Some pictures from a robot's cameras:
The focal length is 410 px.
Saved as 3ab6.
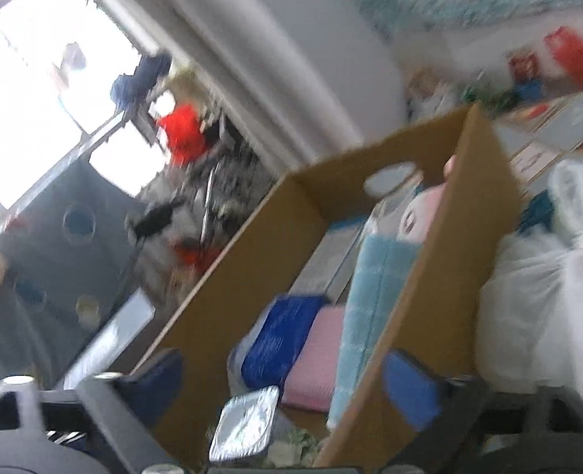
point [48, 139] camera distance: 233 centimetres.
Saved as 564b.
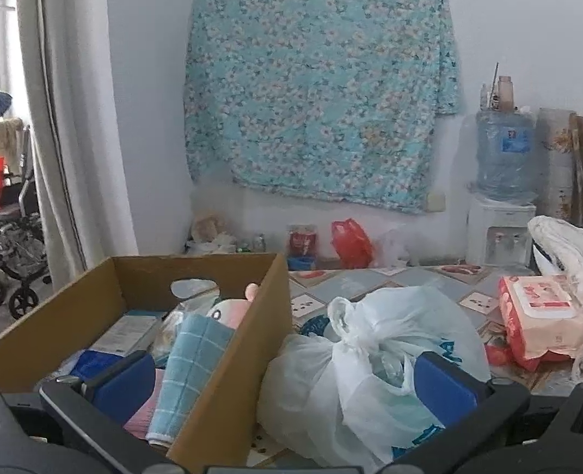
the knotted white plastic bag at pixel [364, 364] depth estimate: 29 centimetres.
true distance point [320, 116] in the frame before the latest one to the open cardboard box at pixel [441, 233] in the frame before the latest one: 166 centimetres.
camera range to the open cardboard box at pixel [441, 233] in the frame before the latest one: 23 centimetres.
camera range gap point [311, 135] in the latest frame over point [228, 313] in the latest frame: 156 centimetres.
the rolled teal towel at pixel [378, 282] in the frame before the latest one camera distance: 28 centimetres.
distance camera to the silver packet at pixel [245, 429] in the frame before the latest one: 30 centimetres.
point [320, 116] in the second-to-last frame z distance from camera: 180 centimetres.
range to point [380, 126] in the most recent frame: 187 centimetres.
